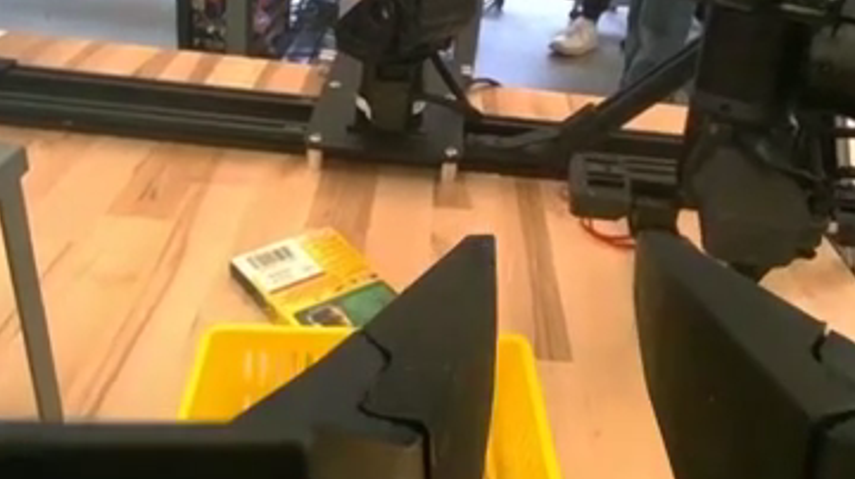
How far would the fingers have to move in a straight line to touch the yellow basket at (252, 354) in inches? Around 11.6 inches to the yellow basket.
